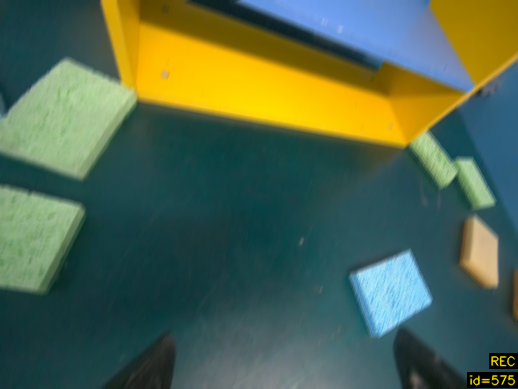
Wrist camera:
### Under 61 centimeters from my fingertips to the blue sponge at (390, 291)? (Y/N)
Y

